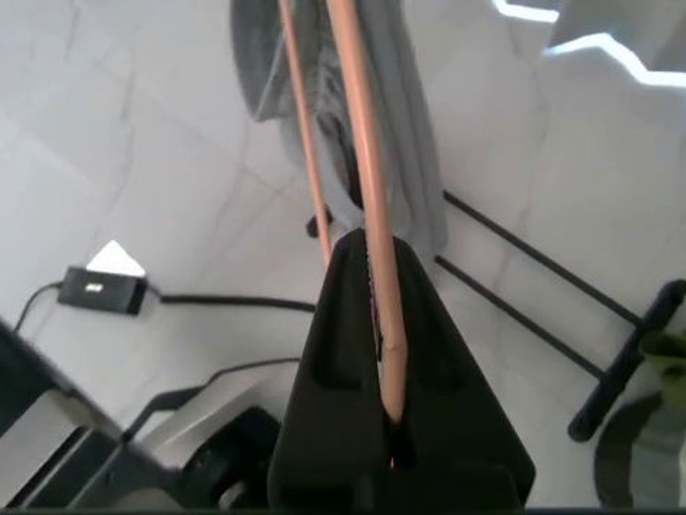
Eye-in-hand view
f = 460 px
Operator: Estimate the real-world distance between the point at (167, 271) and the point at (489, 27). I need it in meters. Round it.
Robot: 1.09 m or so.
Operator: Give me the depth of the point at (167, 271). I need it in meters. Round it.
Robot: It's roughly 1.14 m from the lens.
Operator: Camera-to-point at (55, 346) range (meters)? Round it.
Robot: Estimated at 1.09 m.
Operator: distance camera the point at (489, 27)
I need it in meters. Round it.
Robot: About 1.29 m from the camera.
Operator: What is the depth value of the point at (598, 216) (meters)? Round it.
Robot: Roughly 1.07 m from the viewpoint.
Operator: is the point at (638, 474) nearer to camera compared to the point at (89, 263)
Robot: Yep.
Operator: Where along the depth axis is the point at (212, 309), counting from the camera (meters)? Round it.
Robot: 1.09 m or so.
